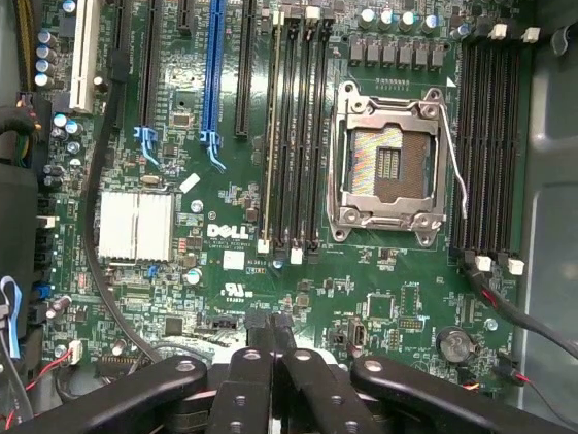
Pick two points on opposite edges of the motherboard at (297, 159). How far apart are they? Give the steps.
Physical size ≈ 30.8 cm
Endpoints: (50, 146), (523, 172)
Apparent size = √((523 - 50)² + (172 - 146)²) = 474 px
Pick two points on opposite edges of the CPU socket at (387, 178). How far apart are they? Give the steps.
Physical size ≈ 8.3 cm
Endpoints: (385, 229), (391, 99)
Apparent size = √((391 - 385)² + (229 - 99)²) = 130 px
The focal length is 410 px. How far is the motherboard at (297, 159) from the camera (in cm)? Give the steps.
Depth = focal length × physical size / apparent size = 410 × 30.8 / 474 = 26.6 cm
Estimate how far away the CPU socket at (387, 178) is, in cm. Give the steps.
Depth = focal length × physical size / apparent size = 410 × 8.3 / 130 = 26.2 cm
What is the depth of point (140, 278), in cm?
26.1
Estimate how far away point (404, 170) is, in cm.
25.9
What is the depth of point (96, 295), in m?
0.262
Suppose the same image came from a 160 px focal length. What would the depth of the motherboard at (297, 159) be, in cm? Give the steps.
Depth = focal length × physical size / apparent size = 160 × 30.8 / 474 = 10.4 cm
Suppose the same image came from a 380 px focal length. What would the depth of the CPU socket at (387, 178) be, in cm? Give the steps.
Depth = focal length × physical size / apparent size = 380 × 8.3 / 130 = 24.3 cm
